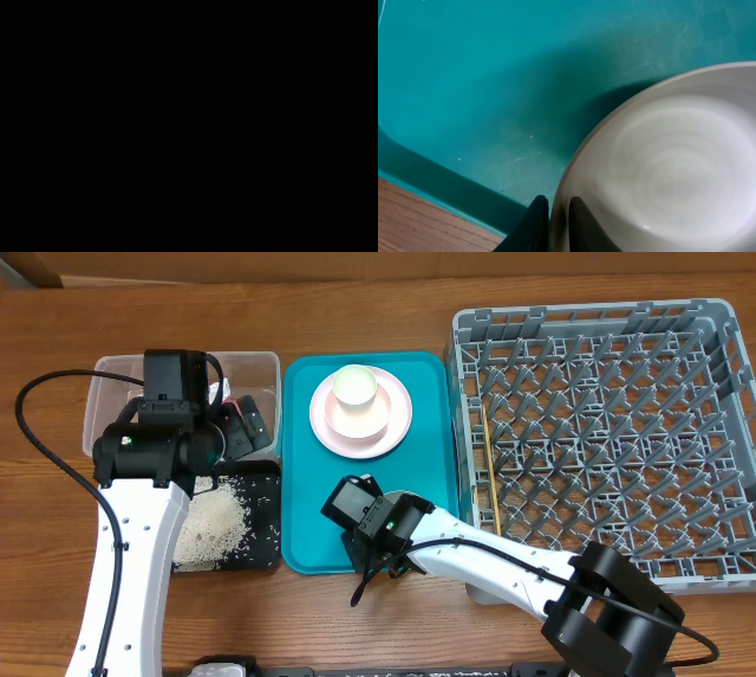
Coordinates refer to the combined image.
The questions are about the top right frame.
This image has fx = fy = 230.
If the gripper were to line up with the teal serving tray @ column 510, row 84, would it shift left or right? For the teal serving tray @ column 510, row 84, it's left.
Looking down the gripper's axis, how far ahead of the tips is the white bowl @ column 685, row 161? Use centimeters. Approx. 2.2 cm.
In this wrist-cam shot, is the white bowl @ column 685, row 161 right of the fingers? yep
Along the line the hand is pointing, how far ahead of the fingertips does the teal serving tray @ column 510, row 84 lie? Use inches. 2.0 in from the fingertips.
